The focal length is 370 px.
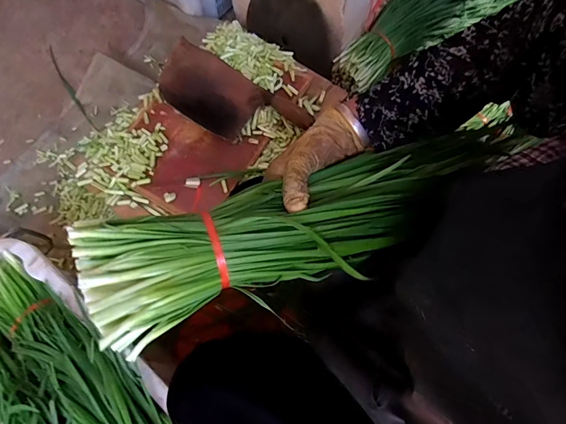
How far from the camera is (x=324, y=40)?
93.0 cm

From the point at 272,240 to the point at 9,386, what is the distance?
44.1cm

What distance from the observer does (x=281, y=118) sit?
2.329 ft

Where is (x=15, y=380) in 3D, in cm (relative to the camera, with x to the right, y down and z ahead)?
(-36.1, 22.8, 50.5)

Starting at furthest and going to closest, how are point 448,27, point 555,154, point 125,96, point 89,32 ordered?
point 89,32, point 125,96, point 448,27, point 555,154

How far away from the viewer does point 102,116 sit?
1.094 m

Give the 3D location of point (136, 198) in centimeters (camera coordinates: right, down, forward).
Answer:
(-26.9, -2.5, 68.9)

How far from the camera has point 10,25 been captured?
1.194m

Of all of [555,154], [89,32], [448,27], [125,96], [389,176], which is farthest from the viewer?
[89,32]

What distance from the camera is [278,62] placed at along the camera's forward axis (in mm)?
761

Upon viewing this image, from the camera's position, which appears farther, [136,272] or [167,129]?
[167,129]

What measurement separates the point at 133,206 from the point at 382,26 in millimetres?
741

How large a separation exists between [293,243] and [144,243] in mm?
132

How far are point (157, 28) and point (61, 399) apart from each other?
1028 mm

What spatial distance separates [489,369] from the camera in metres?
0.241

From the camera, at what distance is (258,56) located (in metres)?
0.757

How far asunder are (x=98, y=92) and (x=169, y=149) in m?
0.578

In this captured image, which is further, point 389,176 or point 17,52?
point 17,52

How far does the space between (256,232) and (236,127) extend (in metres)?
0.410

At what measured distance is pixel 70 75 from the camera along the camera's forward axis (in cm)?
113.9

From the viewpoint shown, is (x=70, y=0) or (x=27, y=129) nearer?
(x=27, y=129)

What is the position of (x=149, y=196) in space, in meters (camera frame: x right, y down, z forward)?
(-0.245, -0.028, 0.686)

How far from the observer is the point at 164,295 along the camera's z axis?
319 mm
